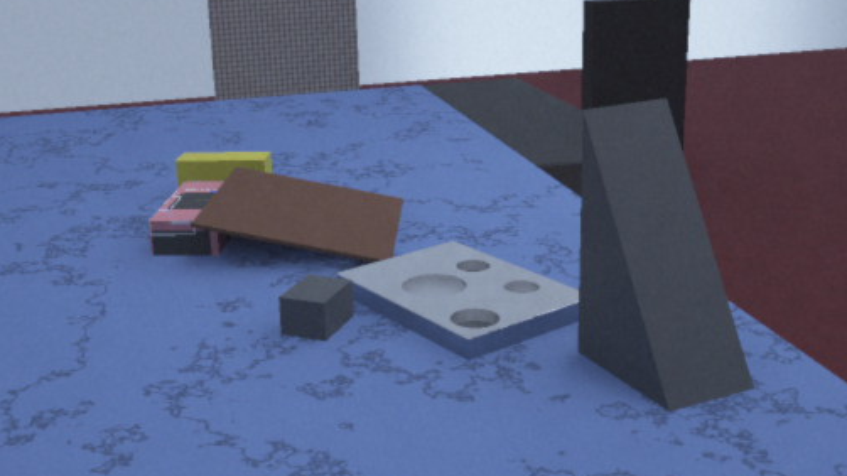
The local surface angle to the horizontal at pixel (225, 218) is 12°.
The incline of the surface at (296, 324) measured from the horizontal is 90°.
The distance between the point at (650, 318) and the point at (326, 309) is 219 millimetres.
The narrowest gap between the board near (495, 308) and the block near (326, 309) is 17 millimetres.
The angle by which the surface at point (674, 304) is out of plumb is 30°.
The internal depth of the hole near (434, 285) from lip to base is 3 millimetres.
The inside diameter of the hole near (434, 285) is 48 millimetres.
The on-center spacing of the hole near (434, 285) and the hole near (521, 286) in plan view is 64 millimetres.
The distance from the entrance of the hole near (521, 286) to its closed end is 3 millimetres.
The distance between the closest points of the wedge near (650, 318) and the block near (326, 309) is 166 millimetres.
